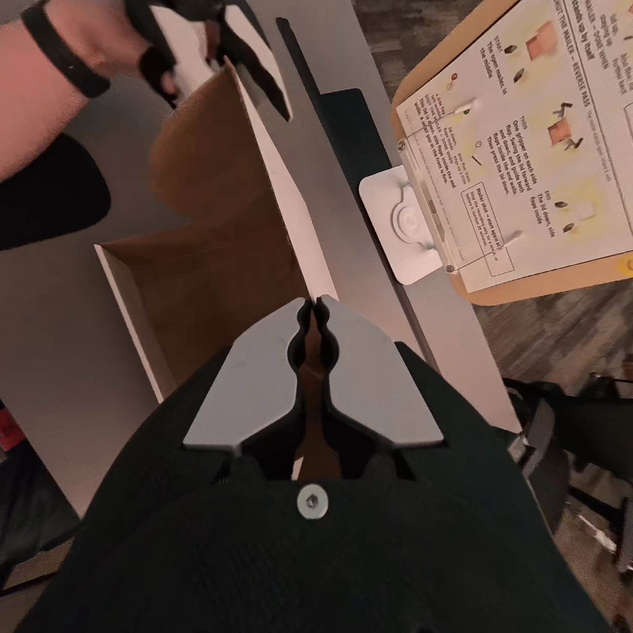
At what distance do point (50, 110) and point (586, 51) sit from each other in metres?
0.53

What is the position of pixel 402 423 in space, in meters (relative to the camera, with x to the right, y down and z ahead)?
(0.022, 0.027, 0.068)

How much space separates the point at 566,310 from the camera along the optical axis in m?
1.96

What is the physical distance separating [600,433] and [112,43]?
1443 mm

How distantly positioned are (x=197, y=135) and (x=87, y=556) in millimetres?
195

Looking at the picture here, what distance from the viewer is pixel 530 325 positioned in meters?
1.80

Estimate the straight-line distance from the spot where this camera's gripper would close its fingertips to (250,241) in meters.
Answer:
0.28

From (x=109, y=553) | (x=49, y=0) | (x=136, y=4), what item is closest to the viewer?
(x=109, y=553)

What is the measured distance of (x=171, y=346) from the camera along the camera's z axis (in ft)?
1.24

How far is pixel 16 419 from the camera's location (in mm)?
315

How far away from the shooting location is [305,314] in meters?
0.12

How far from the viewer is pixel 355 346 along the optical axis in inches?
3.71

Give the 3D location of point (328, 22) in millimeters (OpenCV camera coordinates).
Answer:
(23, -561, 506)

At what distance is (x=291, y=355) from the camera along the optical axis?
0.09m

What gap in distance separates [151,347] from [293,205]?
0.928 feet

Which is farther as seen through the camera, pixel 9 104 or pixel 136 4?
pixel 9 104

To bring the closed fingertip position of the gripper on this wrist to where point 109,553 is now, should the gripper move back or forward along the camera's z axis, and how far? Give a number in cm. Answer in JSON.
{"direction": "back", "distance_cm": 9.8}

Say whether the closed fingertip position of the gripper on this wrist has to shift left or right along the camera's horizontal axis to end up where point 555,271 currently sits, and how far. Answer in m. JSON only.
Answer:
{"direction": "right", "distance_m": 0.303}

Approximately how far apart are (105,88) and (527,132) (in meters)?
0.46

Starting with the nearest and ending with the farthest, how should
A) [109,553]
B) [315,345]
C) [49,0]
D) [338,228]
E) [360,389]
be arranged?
[109,553], [360,389], [315,345], [49,0], [338,228]

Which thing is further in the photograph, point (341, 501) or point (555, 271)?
point (555, 271)

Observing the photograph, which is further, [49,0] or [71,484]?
[71,484]

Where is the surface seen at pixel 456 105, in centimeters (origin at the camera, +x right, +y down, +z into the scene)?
(17.6, -26.5, 33.3)

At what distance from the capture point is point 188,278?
38.7 cm

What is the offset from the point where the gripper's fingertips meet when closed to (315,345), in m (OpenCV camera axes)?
(0.000, 0.025, 0.010)

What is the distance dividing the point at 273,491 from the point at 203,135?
19.4 cm

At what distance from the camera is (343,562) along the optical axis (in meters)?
0.04
